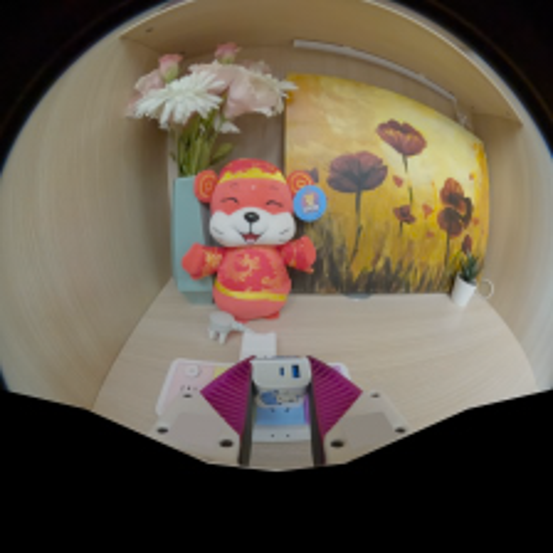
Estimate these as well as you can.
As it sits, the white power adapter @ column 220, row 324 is 1.5 inches tall.
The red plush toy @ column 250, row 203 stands 8.3 inches high.
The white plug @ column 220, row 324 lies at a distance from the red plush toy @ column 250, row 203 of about 6.0 inches.
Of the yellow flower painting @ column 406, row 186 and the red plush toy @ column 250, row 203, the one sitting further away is the yellow flower painting.
